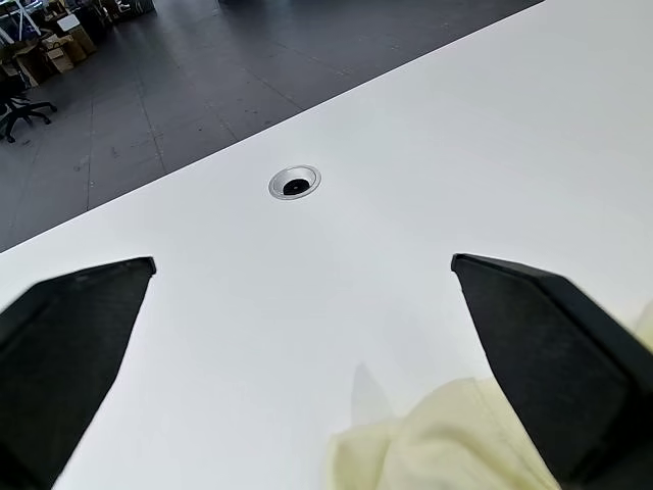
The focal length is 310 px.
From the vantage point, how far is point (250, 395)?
21.8 cm

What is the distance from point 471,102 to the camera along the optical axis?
420mm

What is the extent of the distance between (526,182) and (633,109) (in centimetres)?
17.6

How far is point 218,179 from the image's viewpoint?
428 mm

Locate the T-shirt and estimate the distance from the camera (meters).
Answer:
(439, 439), 0.172 meters

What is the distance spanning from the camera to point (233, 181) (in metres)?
0.417

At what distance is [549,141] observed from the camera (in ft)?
1.087

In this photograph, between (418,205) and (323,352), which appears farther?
(418,205)

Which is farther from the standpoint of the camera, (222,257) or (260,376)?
(222,257)

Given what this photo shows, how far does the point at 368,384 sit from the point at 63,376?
6.86 inches

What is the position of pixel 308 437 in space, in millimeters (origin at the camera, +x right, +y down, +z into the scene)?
(-11, 110, 192)

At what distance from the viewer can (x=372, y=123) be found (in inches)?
17.28

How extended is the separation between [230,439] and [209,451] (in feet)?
0.047

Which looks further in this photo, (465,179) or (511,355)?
(465,179)

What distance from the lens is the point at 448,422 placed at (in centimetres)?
17.7

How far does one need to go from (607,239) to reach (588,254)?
2.3cm

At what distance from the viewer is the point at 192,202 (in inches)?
15.91

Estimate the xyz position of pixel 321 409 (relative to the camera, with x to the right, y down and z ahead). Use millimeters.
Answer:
(-3, 98, 201)
